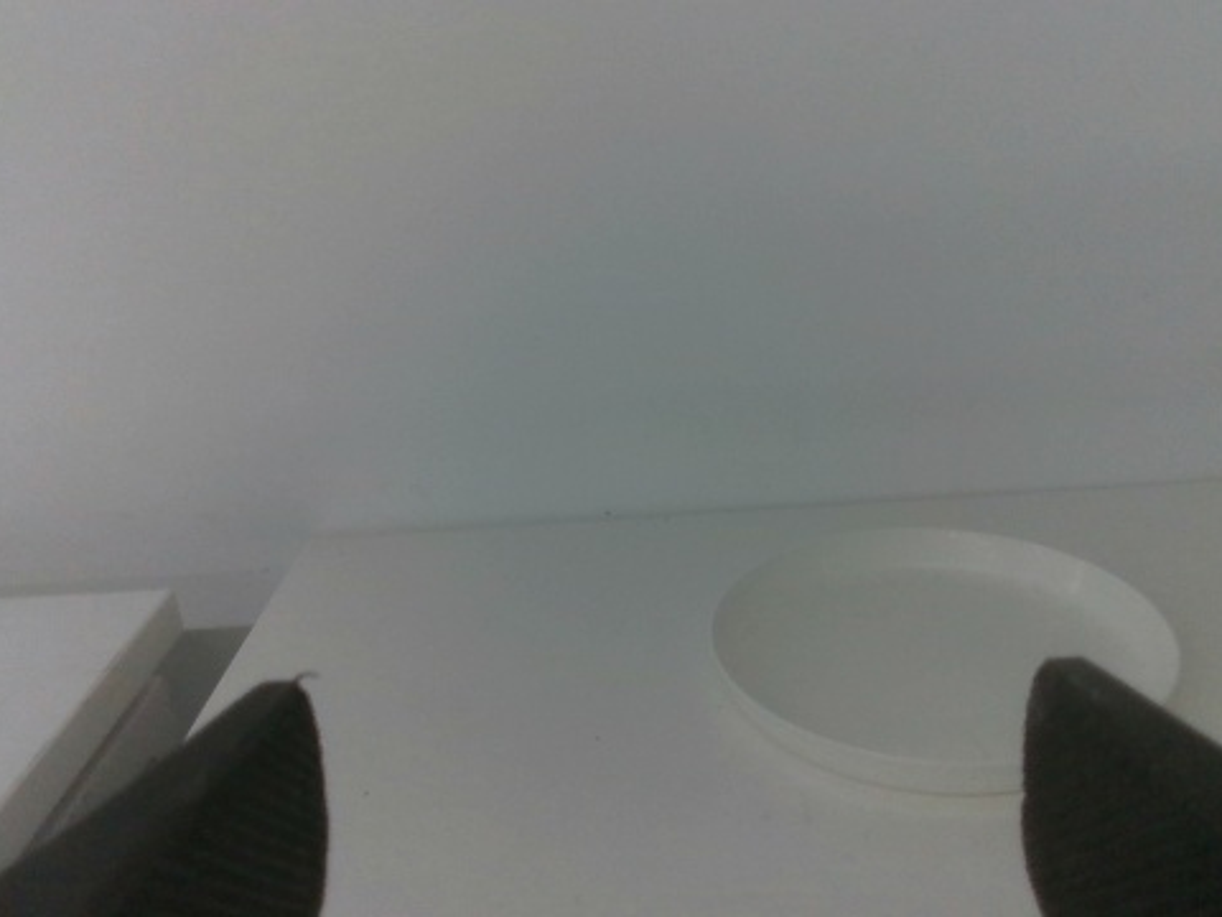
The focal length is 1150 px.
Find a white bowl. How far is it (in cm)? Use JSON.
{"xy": [894, 627], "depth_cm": 51.0}
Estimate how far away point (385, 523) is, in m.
0.66
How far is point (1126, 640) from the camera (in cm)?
47.8
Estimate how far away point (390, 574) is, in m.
0.60
